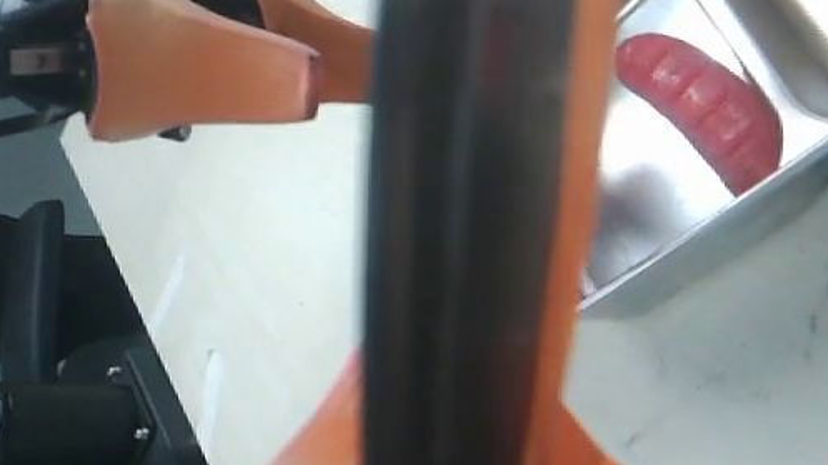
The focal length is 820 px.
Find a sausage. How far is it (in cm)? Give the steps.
Position in the image: (722, 112)
Opposite edges: (640, 35), (776, 171)
Span in pixels = sqrt((776 - 640)**2 + (171 - 35)**2) = 192 px
Real span ~ 7.0 cm
Depth = focal length * real span / span in pixels = 820 * 7.0 / 192 = 29.9 cm
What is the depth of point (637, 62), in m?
0.31
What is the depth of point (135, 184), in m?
0.75
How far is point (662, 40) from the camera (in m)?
0.30
